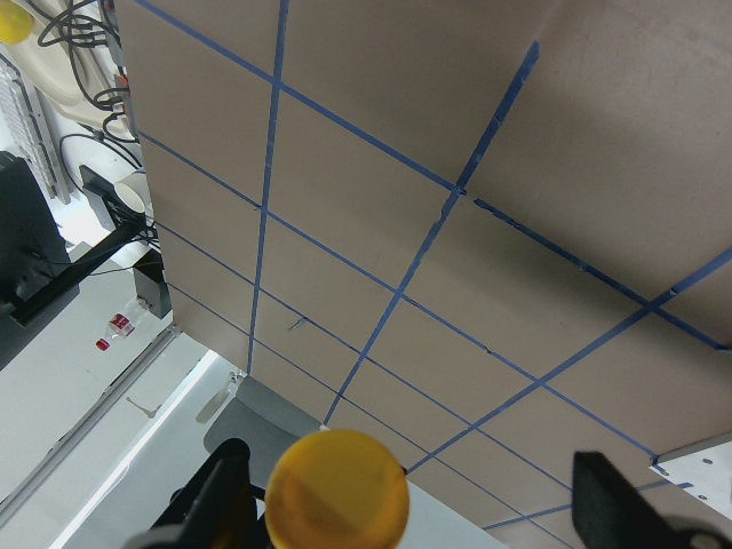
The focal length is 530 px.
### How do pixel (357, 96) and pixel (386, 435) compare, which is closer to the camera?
Pixel (357, 96).

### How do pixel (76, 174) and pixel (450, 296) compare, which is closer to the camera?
Pixel (450, 296).

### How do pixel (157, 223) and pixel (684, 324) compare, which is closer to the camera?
Pixel (684, 324).

